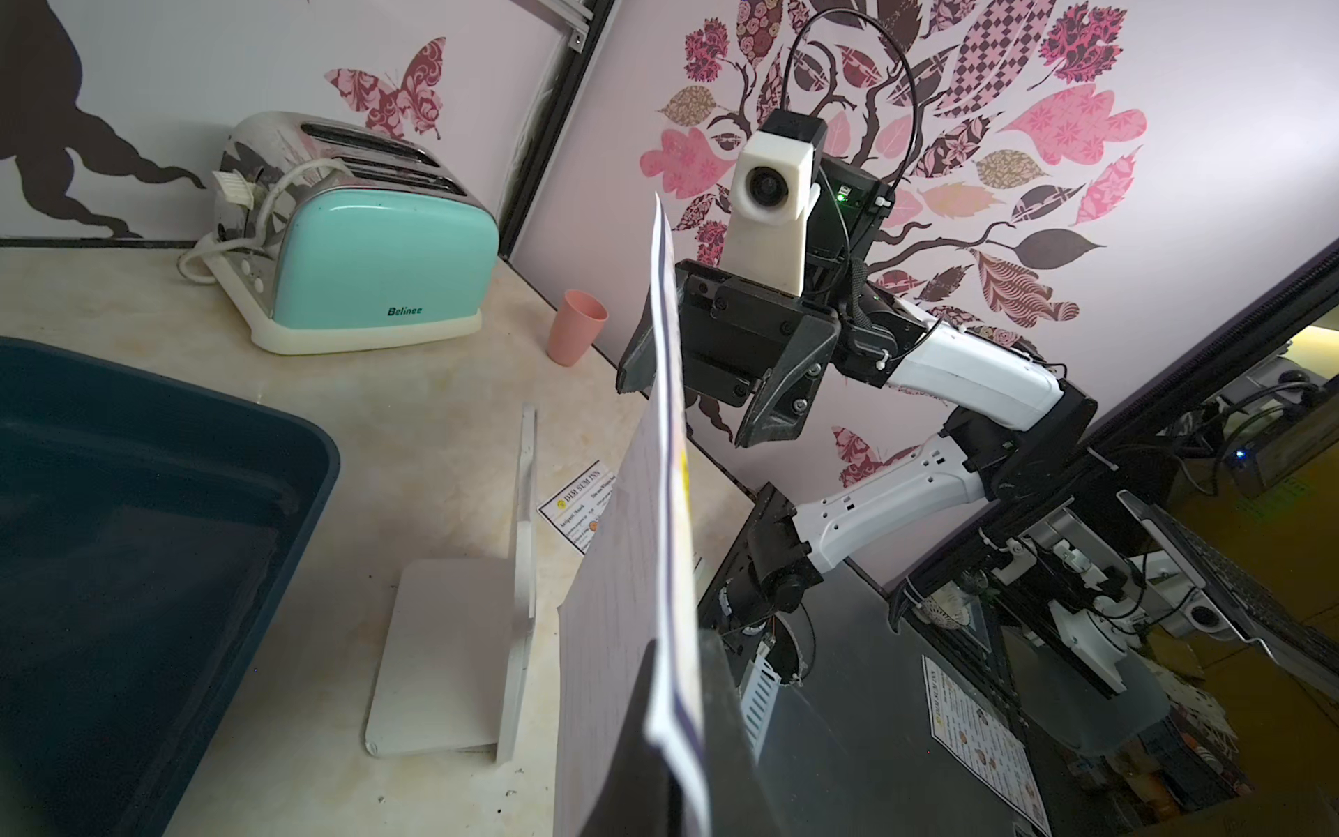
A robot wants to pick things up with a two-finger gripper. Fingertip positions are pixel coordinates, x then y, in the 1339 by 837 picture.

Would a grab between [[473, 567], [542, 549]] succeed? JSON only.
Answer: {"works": true}

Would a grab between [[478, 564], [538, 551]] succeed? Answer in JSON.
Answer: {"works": true}

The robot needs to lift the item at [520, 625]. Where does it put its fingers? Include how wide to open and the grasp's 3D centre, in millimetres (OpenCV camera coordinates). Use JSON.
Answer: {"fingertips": [[481, 545], [538, 533]], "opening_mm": 40, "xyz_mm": [-106, 83, 302]}

